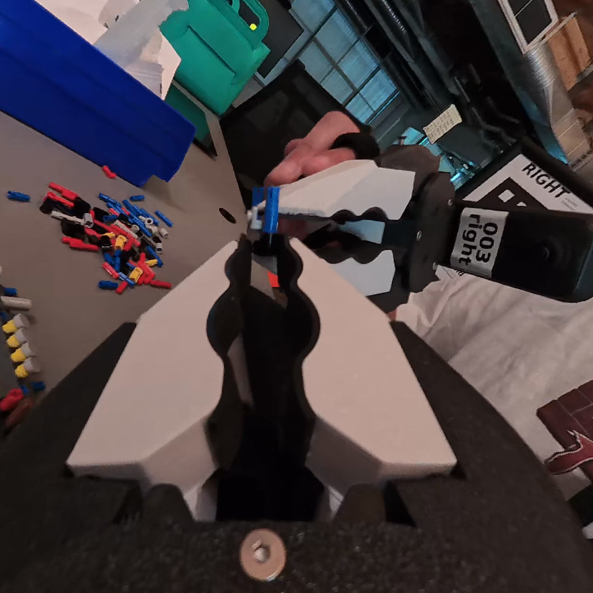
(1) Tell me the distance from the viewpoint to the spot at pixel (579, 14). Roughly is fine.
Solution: roughly 3735 millimeters
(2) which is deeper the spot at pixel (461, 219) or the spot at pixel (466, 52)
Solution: the spot at pixel (466, 52)
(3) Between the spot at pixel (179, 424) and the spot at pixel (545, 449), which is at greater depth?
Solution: the spot at pixel (545, 449)
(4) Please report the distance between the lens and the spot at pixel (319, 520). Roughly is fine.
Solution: roughly 258 millimeters
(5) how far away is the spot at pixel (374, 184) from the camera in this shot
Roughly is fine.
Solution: roughly 177 millimeters
